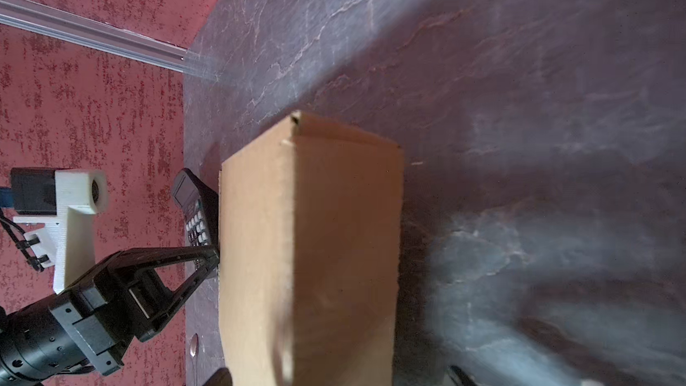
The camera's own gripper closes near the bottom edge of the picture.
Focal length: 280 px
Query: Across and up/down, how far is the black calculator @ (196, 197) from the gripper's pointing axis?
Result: left 18.6 centimeters and down 5.4 centimeters
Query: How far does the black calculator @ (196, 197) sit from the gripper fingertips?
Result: 35.8 centimeters
